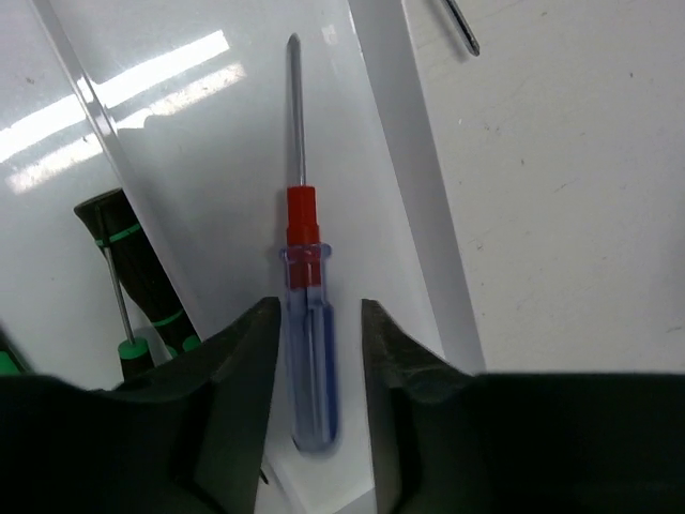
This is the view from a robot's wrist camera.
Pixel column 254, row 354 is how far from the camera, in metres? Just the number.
0.106
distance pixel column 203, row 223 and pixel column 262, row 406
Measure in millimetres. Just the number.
76
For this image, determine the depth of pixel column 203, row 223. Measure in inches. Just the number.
6.4
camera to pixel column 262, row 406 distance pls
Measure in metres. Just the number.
0.119
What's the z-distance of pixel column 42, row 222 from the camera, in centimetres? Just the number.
14.2
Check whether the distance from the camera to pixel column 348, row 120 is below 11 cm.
No
